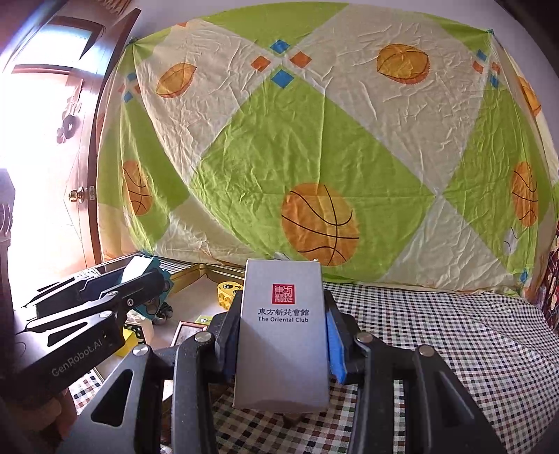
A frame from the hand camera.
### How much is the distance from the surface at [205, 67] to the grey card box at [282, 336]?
They're about 23.0 inches apart.

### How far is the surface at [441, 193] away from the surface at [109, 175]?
That's roughly 36.1 inches.

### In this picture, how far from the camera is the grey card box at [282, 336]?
3.5 inches.

